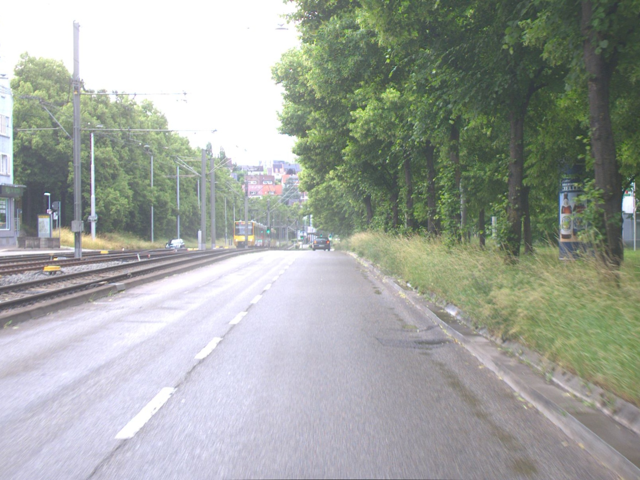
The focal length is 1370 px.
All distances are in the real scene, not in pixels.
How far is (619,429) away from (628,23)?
765 cm

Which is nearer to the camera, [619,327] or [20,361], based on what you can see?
[619,327]

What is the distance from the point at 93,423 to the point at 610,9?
837cm

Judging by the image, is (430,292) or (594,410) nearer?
(594,410)

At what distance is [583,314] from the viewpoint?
1300 cm

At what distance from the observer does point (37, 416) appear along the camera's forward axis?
10898mm

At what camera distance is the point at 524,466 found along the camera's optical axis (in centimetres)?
914

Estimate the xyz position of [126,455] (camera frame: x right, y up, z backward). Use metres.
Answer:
(-1.29, -1.44, -9.20)

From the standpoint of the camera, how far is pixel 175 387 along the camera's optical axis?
43.0ft

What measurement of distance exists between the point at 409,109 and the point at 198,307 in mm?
19630

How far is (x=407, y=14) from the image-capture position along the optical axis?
2042cm

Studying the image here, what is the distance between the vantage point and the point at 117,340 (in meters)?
18.3

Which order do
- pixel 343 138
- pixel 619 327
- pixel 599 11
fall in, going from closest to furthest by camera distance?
pixel 619 327 < pixel 599 11 < pixel 343 138

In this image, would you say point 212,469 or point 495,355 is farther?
point 495,355

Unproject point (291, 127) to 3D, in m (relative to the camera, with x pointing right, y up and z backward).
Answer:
(-1.19, 4.64, -57.00)

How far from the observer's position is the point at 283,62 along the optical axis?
45952 mm

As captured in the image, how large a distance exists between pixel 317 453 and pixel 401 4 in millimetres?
11792

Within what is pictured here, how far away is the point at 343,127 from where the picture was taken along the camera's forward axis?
55.4 m

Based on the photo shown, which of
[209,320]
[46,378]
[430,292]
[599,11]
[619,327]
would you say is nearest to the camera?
[619,327]

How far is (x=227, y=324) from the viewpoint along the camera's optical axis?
69.9 ft

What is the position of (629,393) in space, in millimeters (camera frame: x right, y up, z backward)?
(2276, -1124, -10075)

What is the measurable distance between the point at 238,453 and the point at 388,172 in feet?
186

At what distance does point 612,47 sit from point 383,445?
803cm
